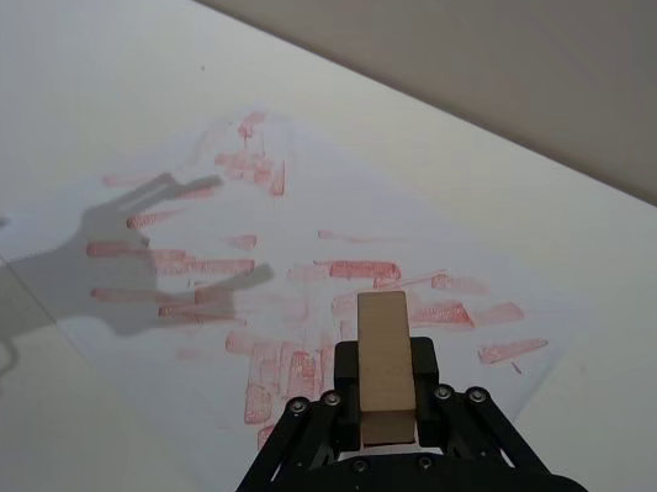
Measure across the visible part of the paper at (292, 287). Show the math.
Physical size ≈ 20.7 cm
Edge pixels: (148, 416), (401, 190)
Size in the image = √((401 − 148)² + (416 − 190)²) = 339 px
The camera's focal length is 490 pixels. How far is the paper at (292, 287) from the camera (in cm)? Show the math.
Depth = focal length × physical size ÷ size in the image = 490 × 20.7 ÷ 339 = 29.9 cm
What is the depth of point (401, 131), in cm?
39.2
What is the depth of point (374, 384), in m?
0.153
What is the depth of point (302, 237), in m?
0.306
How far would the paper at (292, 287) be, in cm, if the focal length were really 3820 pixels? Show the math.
Depth = focal length × physical size ÷ size in the image = 3820 × 20.7 ÷ 339 = 233.3 cm
